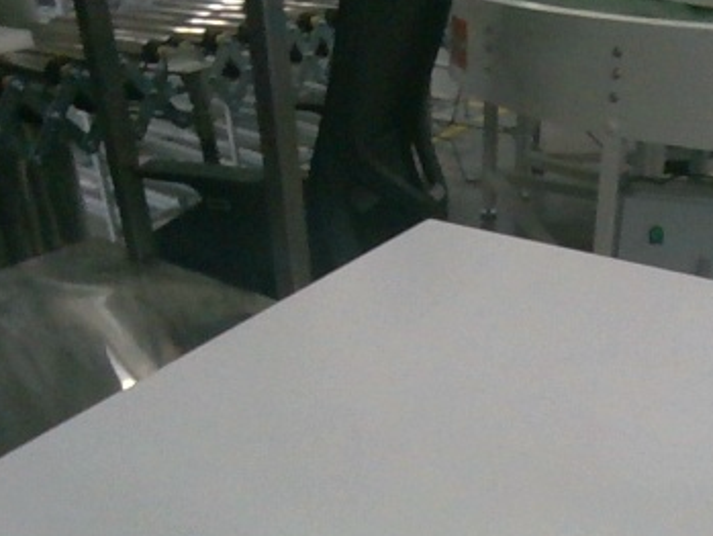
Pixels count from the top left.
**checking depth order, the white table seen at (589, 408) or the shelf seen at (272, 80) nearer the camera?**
The white table

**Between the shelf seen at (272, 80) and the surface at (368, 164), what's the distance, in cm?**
31.8 cm

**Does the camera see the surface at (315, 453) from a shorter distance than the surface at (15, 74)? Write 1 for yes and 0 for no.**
1

